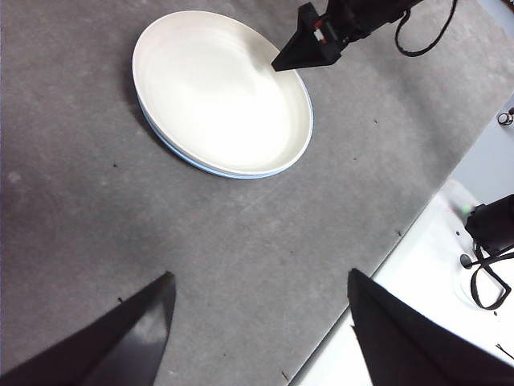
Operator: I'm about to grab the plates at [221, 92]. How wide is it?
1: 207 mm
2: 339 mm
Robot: 1
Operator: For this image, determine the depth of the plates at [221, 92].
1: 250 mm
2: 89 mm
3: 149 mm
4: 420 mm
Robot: 4
